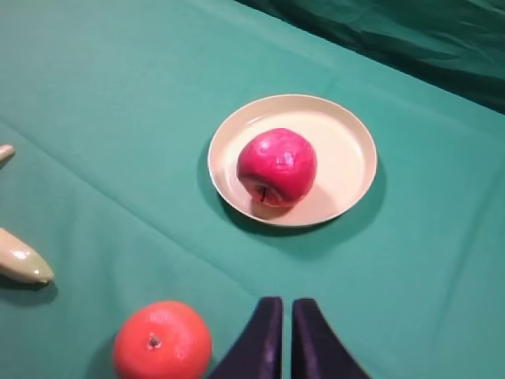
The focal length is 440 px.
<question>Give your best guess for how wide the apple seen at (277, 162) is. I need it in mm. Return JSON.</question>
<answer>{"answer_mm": 78}</answer>
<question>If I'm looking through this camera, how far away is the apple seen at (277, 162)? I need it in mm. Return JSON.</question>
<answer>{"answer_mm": 406}</answer>
